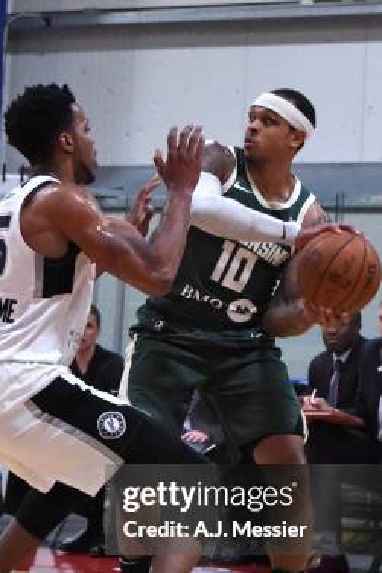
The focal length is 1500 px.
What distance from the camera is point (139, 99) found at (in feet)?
44.6

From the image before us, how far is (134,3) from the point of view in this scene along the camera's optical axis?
44.6 ft

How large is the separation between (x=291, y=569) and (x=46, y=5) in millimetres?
9697

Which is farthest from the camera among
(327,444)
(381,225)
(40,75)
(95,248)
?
(40,75)

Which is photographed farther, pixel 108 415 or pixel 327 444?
pixel 327 444

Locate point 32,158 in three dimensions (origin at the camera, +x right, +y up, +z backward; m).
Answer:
(-0.50, 0.41, -4.77)

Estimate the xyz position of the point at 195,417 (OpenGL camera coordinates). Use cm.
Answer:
(3, -83, -944)

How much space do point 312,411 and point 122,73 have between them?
5.84 m

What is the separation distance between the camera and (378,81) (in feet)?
41.2

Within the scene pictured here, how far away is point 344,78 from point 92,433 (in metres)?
8.72

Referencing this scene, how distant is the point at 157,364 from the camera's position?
516 centimetres

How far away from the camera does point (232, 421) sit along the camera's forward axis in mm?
5193

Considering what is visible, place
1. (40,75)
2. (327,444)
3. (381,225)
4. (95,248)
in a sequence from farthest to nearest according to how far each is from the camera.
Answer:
(40,75)
(381,225)
(327,444)
(95,248)

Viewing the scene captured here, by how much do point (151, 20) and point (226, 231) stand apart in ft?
28.9

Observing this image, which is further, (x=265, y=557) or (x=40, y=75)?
(x=40, y=75)

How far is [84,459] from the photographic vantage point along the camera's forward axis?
14.5 feet

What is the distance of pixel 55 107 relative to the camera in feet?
15.4

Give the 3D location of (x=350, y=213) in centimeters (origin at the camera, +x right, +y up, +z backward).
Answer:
(128, 58, -1201)

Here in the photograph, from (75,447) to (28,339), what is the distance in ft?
1.19

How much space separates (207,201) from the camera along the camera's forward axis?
4960 mm

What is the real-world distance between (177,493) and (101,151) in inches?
369

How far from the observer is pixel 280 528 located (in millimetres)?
5108

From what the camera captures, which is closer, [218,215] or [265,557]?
[218,215]
